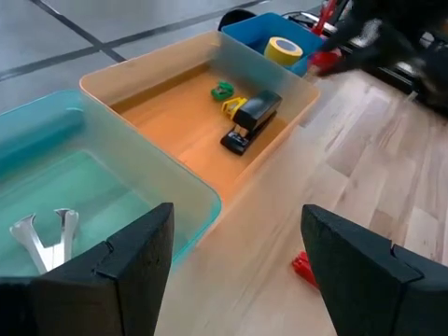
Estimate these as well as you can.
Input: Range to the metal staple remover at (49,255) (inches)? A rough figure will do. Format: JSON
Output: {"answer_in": 9}
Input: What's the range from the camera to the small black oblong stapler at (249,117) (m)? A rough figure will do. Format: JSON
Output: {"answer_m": 0.36}
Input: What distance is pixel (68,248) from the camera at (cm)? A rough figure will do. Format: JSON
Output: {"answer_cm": 24}
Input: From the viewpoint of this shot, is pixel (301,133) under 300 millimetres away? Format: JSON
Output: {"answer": false}
